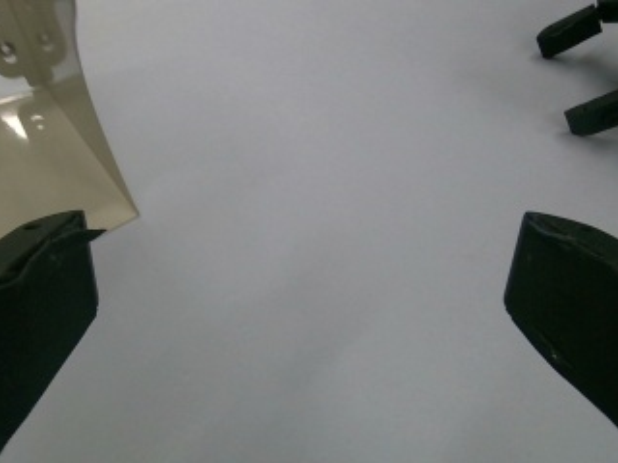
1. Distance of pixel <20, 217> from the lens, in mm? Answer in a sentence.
Pixel <20, 217> appears at a camera distance of 211 mm.
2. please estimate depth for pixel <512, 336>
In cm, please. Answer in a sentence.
The z-distance from the camera to pixel <512, 336> is 21.0 cm.
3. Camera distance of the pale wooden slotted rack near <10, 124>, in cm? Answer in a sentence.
The pale wooden slotted rack near <10, 124> has a depth from the camera of 24.7 cm.
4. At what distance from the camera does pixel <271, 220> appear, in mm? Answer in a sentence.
Seen from the camera, pixel <271, 220> lies at a depth of 230 mm.
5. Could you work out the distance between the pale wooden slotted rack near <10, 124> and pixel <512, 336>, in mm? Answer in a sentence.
A straight line from the pale wooden slotted rack near <10, 124> to pixel <512, 336> would be 311 mm long.
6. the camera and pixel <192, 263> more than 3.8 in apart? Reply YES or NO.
YES
